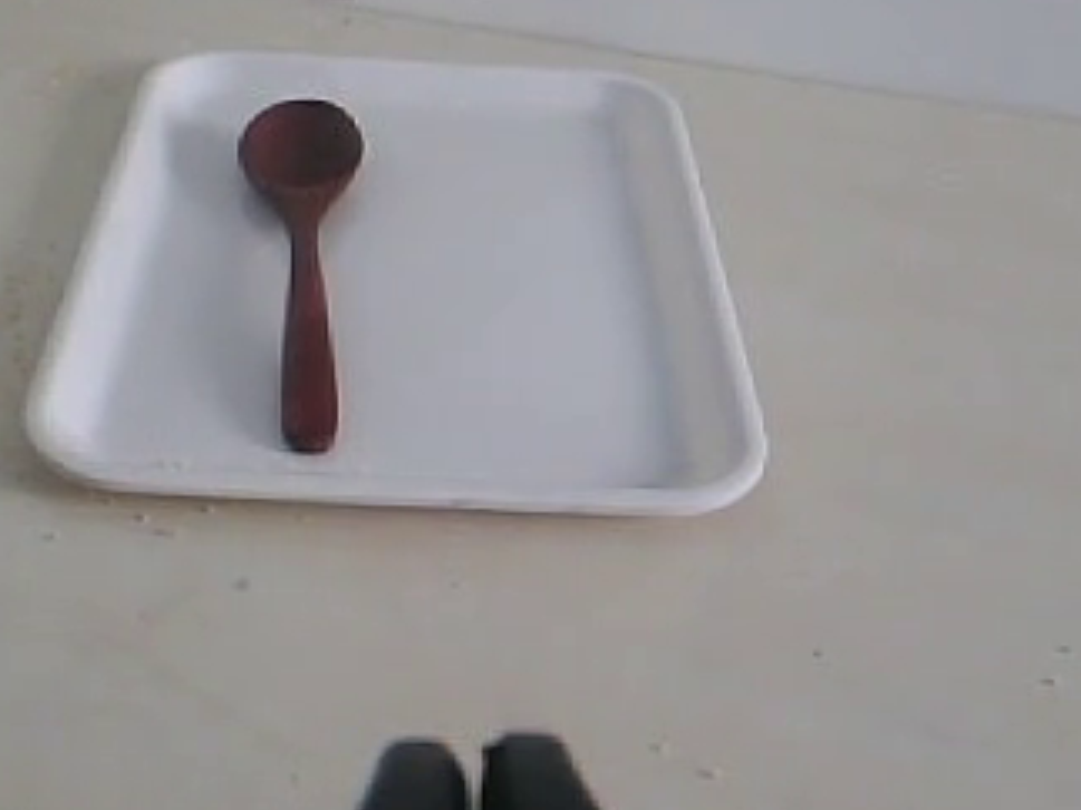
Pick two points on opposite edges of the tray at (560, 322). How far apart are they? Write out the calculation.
Physical size ≈ 19.4 cm
Edges: (75, 265), (730, 301)
Size in the image = √((730 − 75)² + (301 − 265)²) = 656 px
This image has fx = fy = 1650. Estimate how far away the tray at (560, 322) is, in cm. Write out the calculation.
Depth = focal length × physical size ÷ size in the image = 1650 × 19.4 ÷ 656 = 48.8 cm
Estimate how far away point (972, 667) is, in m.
0.39
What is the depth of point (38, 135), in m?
0.57
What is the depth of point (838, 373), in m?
0.49
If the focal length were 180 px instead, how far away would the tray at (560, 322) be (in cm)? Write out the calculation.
Depth = focal length × physical size ÷ size in the image = 180 × 19.4 ÷ 656 = 5.3 cm
